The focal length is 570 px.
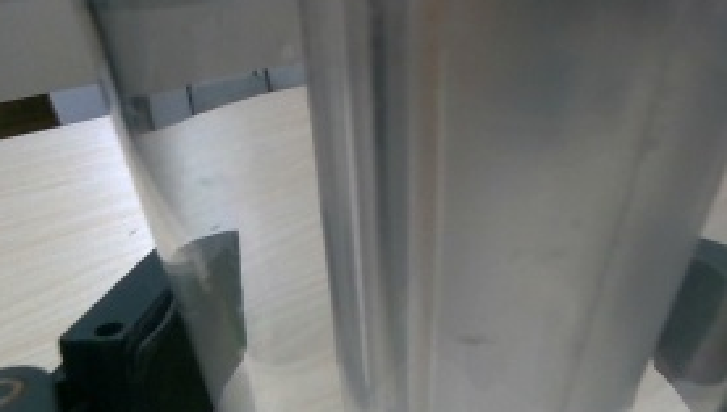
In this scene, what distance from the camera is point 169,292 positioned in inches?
3.13

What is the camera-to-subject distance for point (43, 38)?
4.850ft

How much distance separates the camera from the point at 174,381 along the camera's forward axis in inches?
3.04

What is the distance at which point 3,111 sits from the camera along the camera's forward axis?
1.76 metres

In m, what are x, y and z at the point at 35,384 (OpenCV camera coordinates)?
(-0.036, 0.020, 0.065)

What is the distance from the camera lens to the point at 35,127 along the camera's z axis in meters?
1.84

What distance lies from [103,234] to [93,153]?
0.12 metres

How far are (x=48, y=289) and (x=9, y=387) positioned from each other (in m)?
0.28

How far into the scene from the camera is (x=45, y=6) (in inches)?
56.79

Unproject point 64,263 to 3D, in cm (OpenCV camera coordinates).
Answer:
(-17.0, 3.3, 33.5)

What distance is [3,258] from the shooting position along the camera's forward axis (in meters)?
0.34

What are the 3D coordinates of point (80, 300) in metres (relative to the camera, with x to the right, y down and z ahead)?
(-0.148, 0.050, 0.307)

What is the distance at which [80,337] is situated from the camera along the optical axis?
0.224 feet

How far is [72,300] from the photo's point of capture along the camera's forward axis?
0.31m
